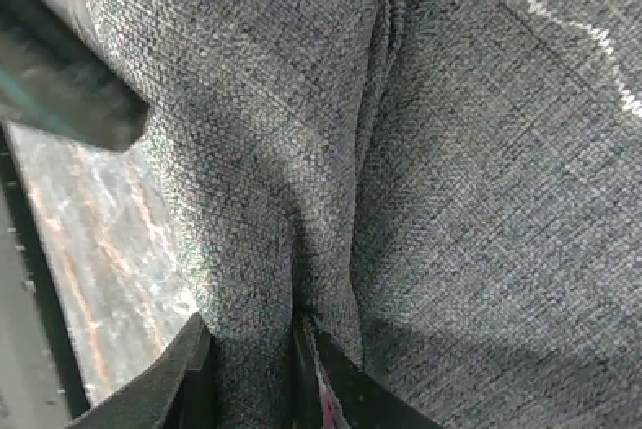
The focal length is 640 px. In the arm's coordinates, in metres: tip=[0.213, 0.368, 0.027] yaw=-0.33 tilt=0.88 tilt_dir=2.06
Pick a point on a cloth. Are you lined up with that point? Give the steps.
Cloth: pixel (468, 93)
Going straight down, the gripper lands at: (305, 306)
Gap right in the image ≈ 0.039 m
Gap up in the image ≈ 0.055 m
Image right, in the arm's axes = (cos(yaw), sin(yaw)) = (cos(-0.33), sin(-0.33)) = (0.946, -0.324)
Image up, in the arm's axes = (-sin(yaw), cos(yaw)) = (0.324, 0.946)
Move = gap right * image right + gap up * image up = 0.039 * (0.946, -0.324) + 0.055 * (0.324, 0.946) = (0.055, 0.039) m
Goal = tip + move = (0.213, 0.368) + (0.055, 0.039) = (0.268, 0.407) m
Distance to move = sqrt(0.055^2 + 0.039^2) = 0.067 m
Lined up (within 0.02 m)? 0.067 >= 0.02, so no
